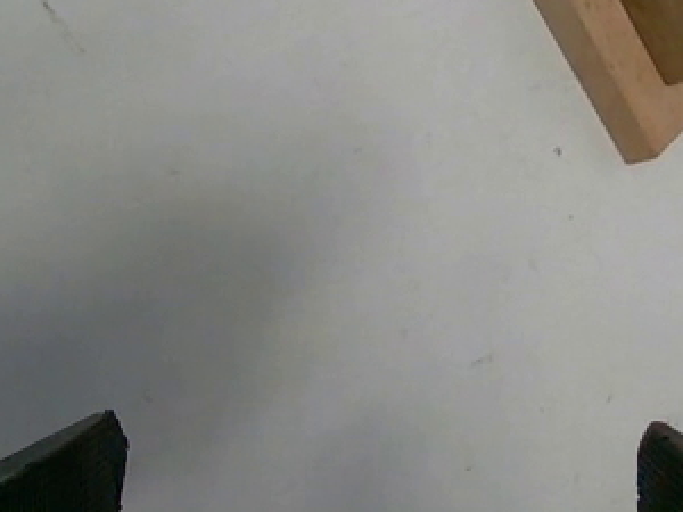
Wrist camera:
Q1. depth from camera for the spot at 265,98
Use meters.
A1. around 0.252 meters

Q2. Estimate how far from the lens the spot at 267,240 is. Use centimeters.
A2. around 24.8 centimeters

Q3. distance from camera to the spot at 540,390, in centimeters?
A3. around 29.0 centimeters

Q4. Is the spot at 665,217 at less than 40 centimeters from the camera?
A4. yes

